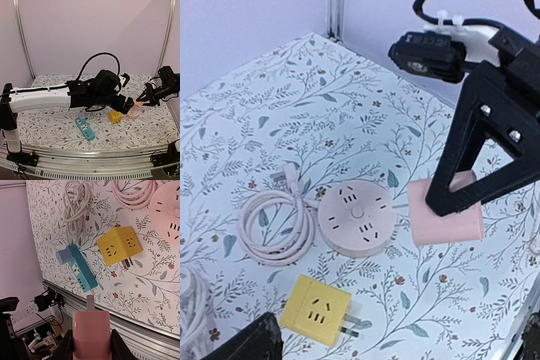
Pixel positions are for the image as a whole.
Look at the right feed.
Does reaching the round pink socket at (x=356, y=220) mean moving the hand left or right?
Answer: left
How far should I advance the hand so its fingertips are level with the round pink socket at (x=356, y=220)? Give it in centimeters.
Answer: 23.8 cm
